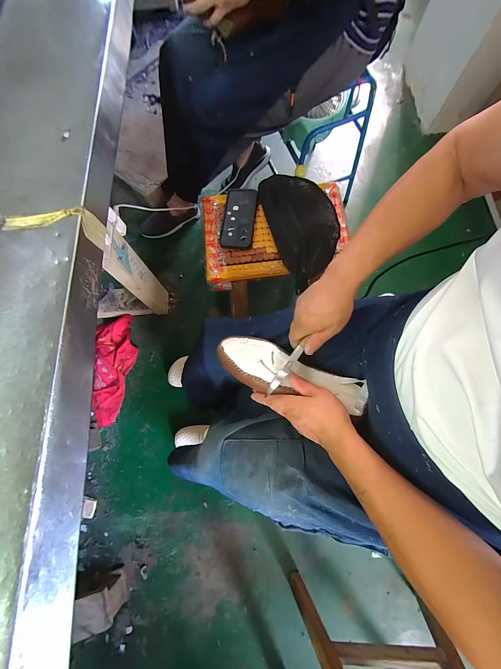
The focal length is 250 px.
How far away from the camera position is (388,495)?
29.2 centimetres

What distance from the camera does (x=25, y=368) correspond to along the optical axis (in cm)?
30.5

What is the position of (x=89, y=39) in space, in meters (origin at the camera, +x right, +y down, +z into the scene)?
(-0.330, -0.603, 0.517)

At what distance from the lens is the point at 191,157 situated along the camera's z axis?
859mm

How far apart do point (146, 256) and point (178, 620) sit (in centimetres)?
132.7

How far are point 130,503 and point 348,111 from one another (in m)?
1.542

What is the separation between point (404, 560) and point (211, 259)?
59.7 cm

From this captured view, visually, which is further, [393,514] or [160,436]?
[160,436]

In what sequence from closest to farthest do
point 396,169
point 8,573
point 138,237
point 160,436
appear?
point 8,573 < point 160,436 < point 138,237 < point 396,169

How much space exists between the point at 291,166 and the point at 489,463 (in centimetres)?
137.3

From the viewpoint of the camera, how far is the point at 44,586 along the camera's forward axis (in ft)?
0.848

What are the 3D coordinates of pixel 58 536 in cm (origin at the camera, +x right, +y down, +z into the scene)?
(-20.9, 22.0, 27.5)

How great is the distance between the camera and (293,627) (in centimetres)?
77.1

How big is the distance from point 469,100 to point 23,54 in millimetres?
1643

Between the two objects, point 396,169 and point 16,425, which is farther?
point 396,169

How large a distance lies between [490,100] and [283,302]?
130.7cm

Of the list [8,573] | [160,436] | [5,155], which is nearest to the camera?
[8,573]

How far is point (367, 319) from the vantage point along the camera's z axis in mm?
427

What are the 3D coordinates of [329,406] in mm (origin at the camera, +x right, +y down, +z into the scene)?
(114, 103, 364)

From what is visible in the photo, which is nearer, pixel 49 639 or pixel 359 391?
pixel 49 639

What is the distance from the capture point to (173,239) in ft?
3.917

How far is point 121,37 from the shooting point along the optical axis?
0.563 metres

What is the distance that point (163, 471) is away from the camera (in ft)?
3.009
